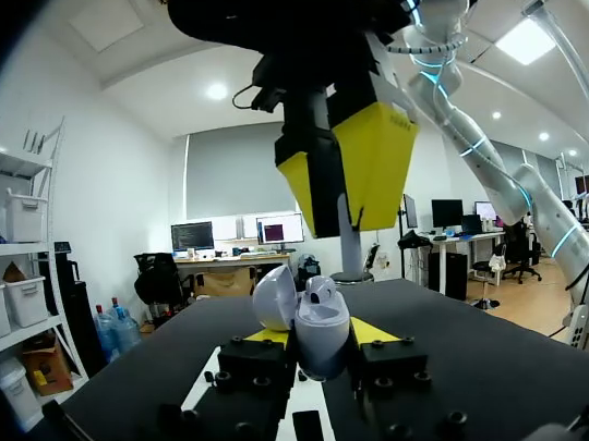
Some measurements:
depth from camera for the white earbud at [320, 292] around 0.3 feet
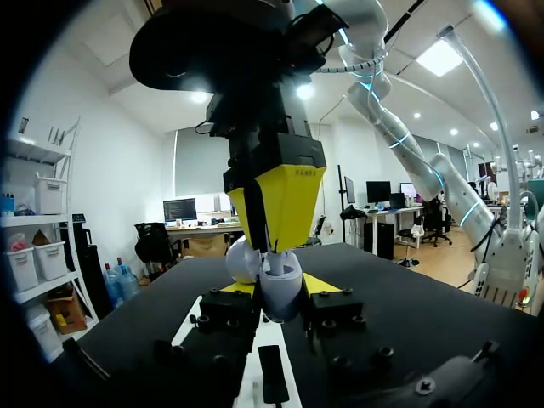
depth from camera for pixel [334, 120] around 9.7 feet
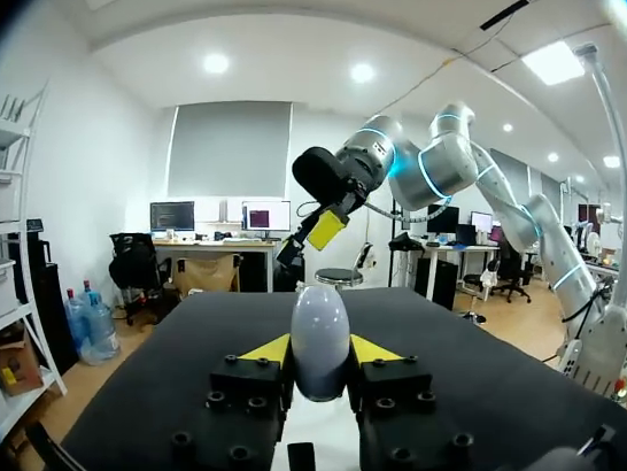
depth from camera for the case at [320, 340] around 0.3 feet
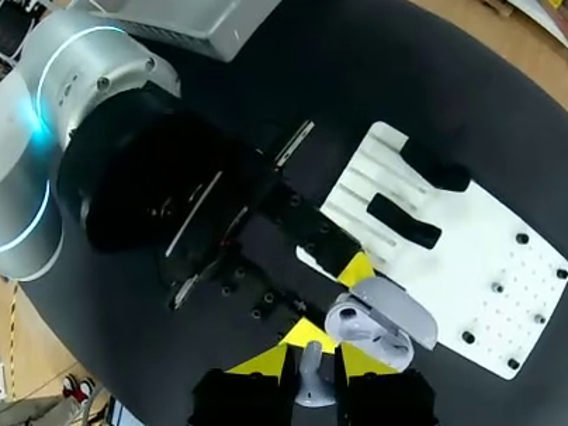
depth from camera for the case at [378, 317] around 0.4 feet
